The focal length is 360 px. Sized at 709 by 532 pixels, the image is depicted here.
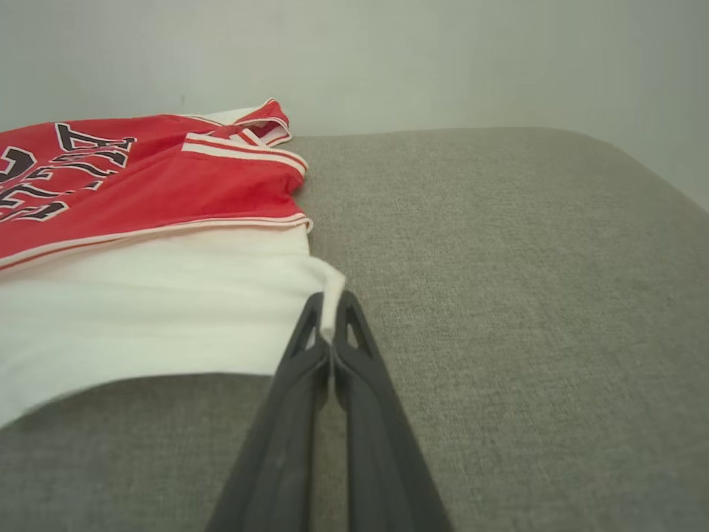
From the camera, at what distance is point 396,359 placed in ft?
0.470

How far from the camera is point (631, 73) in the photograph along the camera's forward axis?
456 mm

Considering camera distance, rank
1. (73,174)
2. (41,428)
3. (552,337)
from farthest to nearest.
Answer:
(73,174) > (552,337) > (41,428)

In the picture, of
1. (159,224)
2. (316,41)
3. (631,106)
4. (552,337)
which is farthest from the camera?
(631,106)

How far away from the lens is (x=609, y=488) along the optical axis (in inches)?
4.48

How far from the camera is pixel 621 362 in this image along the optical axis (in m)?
0.146

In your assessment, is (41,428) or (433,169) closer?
(41,428)

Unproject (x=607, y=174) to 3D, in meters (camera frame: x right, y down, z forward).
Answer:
(0.189, -0.069, 0.273)

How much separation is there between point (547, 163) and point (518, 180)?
0.049 metres

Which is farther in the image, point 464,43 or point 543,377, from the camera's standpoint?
point 464,43

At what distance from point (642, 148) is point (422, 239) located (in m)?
0.523

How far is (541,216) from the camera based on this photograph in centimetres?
22.0

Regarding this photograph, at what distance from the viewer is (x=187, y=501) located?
107 millimetres

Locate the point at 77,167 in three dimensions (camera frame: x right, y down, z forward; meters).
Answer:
(-0.182, -0.065, 0.229)

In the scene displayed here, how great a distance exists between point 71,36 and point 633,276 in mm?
569

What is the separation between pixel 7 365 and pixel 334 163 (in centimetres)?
21.7

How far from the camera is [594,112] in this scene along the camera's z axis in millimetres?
485

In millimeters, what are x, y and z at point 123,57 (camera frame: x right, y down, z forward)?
(-269, -243, 406)

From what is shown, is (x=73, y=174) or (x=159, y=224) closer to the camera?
(x=159, y=224)

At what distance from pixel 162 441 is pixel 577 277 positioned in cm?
19.2

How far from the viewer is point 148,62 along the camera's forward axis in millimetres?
412

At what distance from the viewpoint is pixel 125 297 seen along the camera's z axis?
144 mm

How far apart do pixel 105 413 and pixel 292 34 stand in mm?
424
